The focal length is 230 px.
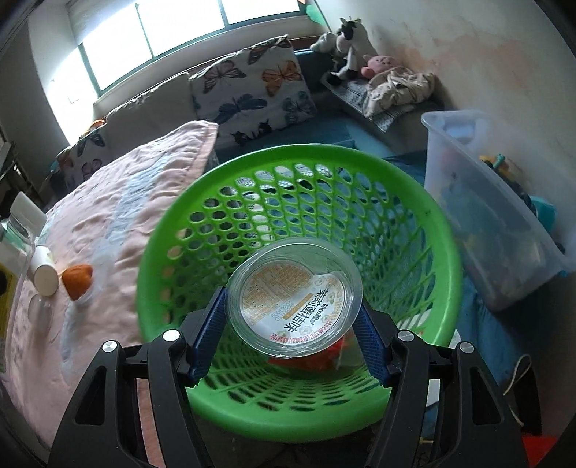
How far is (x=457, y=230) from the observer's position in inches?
15.59

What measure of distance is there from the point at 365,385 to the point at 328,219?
21.2 centimetres

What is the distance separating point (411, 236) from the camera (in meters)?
0.193

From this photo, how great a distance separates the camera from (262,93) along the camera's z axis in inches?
36.42

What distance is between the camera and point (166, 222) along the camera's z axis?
0.203 meters

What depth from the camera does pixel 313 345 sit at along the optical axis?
9.4cm

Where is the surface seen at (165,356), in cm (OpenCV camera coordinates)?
(-4.2, 4.2, 6.0)

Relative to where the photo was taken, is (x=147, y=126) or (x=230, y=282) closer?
(x=230, y=282)

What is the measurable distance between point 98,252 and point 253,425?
29.0 cm

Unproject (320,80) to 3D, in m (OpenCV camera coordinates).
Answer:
(0.178, -0.828, 1.006)

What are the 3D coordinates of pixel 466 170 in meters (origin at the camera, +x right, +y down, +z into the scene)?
(0.332, -0.117, 0.311)

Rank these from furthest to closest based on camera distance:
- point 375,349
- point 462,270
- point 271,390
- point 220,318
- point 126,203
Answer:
1. point 126,203
2. point 271,390
3. point 462,270
4. point 220,318
5. point 375,349

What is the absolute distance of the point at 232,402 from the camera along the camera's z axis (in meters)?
0.114

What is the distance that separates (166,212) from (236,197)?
0.277 ft

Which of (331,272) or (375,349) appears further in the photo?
(331,272)

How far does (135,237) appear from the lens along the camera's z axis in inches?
8.70

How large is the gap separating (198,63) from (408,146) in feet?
5.563

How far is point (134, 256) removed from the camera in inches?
7.84

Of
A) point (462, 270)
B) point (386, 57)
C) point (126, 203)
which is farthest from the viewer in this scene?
point (386, 57)

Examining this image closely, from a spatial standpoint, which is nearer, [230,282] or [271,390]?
[230,282]

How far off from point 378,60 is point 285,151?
874 mm

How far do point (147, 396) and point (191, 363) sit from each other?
0.363 feet

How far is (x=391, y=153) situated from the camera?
71.7 cm
